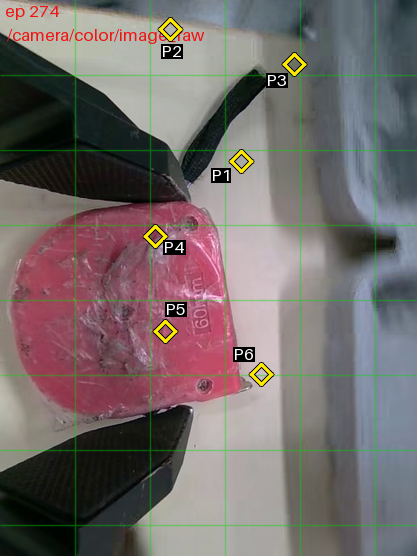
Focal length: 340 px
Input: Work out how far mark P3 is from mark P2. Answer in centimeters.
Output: 4.2
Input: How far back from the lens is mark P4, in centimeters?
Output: 8.9
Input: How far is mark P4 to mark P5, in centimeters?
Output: 2.5
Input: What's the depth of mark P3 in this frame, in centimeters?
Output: 11.2
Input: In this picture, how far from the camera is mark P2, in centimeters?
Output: 10.4
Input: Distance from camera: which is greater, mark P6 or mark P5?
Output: mark P6
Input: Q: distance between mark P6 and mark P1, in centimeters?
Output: 7.0
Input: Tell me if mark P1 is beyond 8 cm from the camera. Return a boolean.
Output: True
